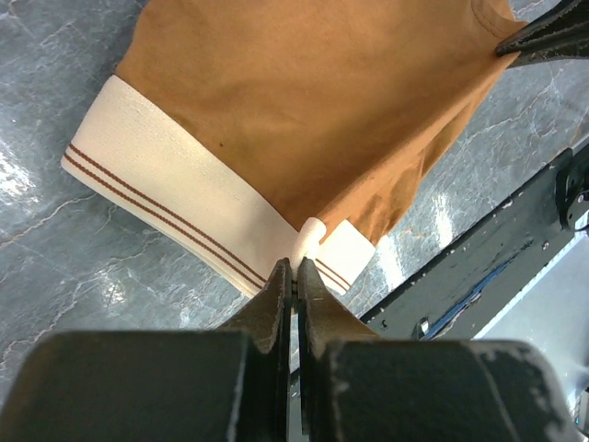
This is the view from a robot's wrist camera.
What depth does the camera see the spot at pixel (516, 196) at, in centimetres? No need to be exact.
31 centimetres
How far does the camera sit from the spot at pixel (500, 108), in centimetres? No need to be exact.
26 centimetres
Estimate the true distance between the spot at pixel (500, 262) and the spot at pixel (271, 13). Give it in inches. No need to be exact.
12 inches
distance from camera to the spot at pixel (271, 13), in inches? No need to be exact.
6 inches
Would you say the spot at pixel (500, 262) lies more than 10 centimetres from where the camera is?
yes
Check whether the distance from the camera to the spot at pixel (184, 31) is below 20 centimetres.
yes
